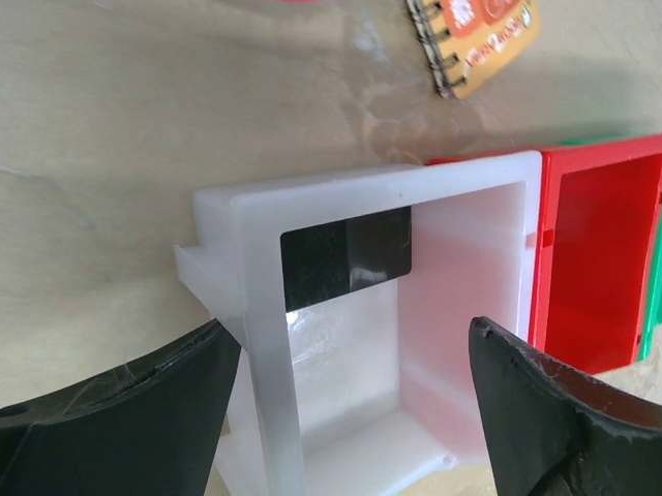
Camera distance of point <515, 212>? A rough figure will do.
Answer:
17 cm.
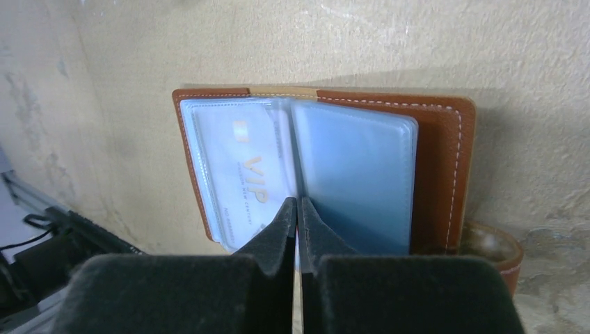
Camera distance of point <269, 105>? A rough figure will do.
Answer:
13 cm.
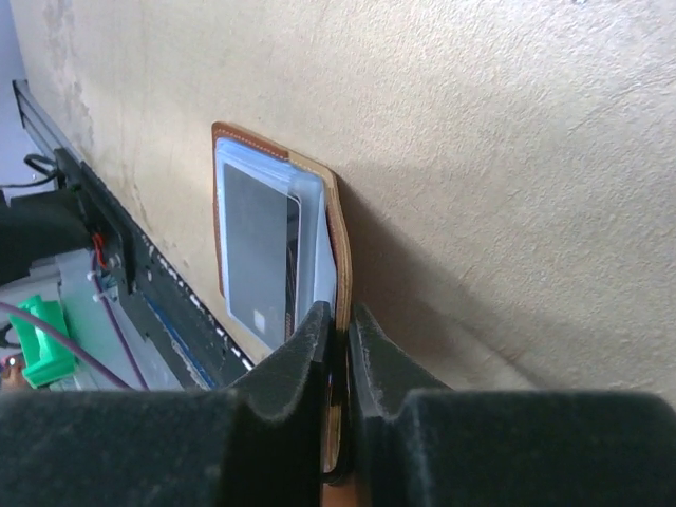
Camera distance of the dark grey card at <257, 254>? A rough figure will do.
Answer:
22 cm.
